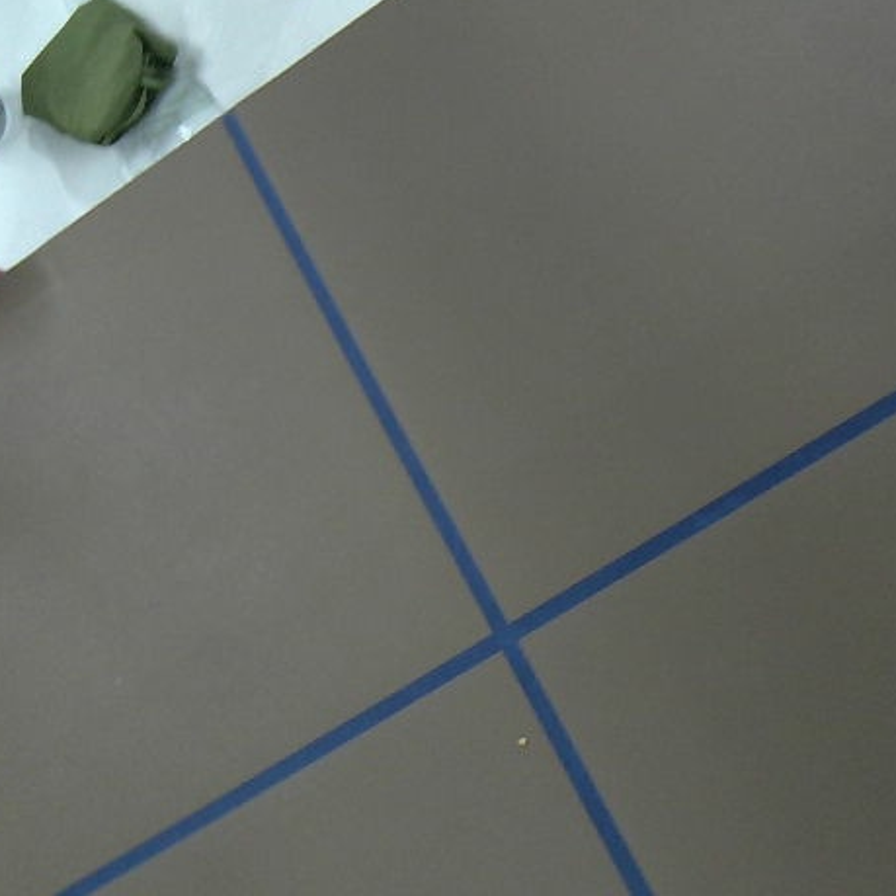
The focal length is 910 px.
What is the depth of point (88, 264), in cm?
60.8
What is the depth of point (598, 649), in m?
0.456
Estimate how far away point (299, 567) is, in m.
0.513
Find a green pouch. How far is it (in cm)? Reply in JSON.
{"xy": [98, 69], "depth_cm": 73.0}
